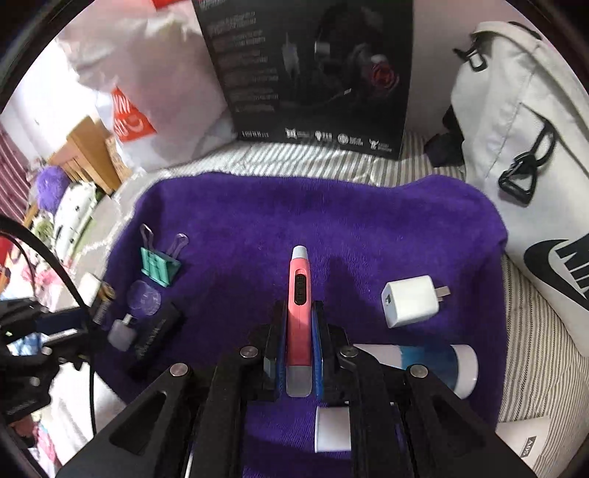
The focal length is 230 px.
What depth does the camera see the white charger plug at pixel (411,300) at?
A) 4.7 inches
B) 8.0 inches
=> A
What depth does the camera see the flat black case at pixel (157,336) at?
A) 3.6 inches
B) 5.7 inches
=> B
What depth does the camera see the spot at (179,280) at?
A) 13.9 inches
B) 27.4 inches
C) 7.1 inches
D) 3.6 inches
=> C
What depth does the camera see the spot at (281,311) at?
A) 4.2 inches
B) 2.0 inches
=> A
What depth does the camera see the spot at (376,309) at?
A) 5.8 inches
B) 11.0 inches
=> A
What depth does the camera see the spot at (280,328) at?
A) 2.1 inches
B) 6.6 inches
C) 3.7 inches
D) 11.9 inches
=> C
